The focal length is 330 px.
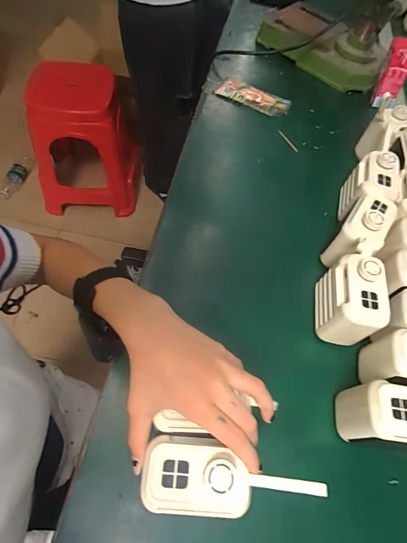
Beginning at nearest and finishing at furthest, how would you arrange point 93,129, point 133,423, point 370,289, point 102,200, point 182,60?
point 133,423 → point 370,289 → point 182,60 → point 93,129 → point 102,200

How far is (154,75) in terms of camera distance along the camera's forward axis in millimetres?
1095

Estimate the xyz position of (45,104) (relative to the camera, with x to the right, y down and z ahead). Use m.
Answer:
(-0.530, -0.560, 1.110)

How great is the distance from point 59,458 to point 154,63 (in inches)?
42.20

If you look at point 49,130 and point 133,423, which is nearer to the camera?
point 133,423

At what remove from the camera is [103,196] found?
1.447 m

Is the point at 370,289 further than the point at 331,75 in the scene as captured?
No

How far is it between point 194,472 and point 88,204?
1.426 meters

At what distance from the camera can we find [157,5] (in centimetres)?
78.6

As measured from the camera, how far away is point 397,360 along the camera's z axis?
1.138 ft

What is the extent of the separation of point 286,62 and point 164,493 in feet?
2.785

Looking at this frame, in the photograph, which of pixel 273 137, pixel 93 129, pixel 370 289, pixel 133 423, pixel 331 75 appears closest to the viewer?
pixel 133 423

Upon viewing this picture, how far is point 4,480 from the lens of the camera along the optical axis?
24.2cm

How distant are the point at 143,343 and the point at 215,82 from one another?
0.637m

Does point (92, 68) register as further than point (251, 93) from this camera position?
Yes

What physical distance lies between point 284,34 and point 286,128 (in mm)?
278

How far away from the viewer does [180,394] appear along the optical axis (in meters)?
0.268

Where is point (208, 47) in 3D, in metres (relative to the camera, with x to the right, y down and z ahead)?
(0.013, -0.610, 0.897)

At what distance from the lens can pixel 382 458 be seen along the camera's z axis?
1.215 ft

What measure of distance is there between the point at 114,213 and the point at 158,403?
1341 mm

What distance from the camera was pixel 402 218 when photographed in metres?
0.443

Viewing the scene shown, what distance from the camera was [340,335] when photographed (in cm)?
41.1

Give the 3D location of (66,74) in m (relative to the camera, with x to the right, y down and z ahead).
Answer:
(-0.488, -0.702, 1.176)
